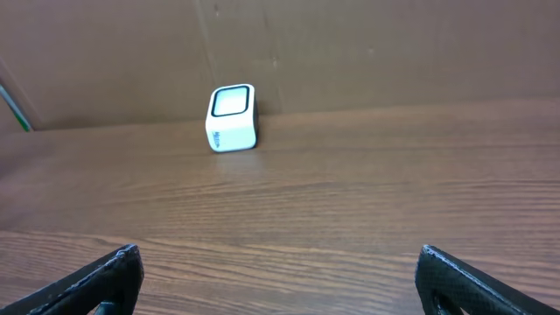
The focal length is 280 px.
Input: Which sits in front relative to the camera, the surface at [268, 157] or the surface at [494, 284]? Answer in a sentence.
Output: The surface at [494, 284] sits closer.
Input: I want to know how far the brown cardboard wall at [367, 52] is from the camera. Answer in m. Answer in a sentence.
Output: That's 0.553 m.
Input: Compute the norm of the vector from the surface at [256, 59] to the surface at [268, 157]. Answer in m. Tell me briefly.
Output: Close to 0.236 m.
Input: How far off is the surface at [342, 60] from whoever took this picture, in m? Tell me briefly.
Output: Roughly 0.571 m.
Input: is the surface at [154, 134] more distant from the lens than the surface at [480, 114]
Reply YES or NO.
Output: YES
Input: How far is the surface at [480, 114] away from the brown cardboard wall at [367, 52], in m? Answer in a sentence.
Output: It comes to 0.232 m.
